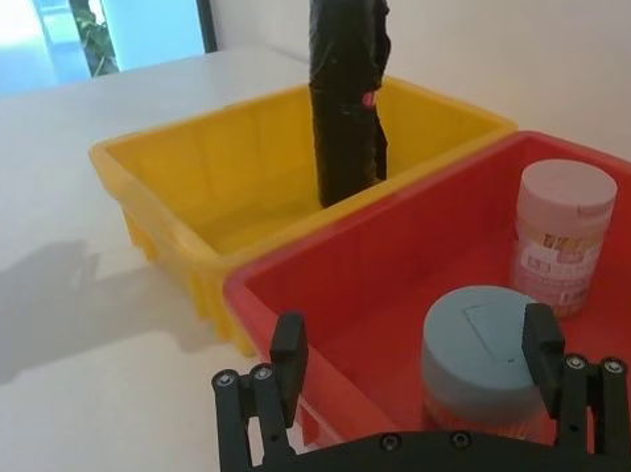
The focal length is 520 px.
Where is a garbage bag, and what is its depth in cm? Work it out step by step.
Position in the image: (346, 92)
Endpoints: (310, 92), (375, 92)
Size in pixels = 375 - 310 = 65 px
True size ~ 4.3 cm
Distance from the camera = focal length * true size / size in pixels = 520 * 4.3 / 65 = 34.4 cm
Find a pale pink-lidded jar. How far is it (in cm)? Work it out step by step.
Position in the image: (564, 231)
Endpoints: (516, 226), (602, 247)
Size in pixels = sqrt((602 - 516)**2 + (247 - 226)**2) = 89 px
True size ~ 4.6 cm
Distance from the camera = focal length * true size / size in pixels = 520 * 4.6 / 89 = 26.9 cm
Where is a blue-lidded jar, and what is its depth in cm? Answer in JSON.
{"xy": [478, 350], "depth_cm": 17.6}
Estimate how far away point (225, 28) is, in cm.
84.8
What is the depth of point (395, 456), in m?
0.108
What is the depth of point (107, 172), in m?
0.307
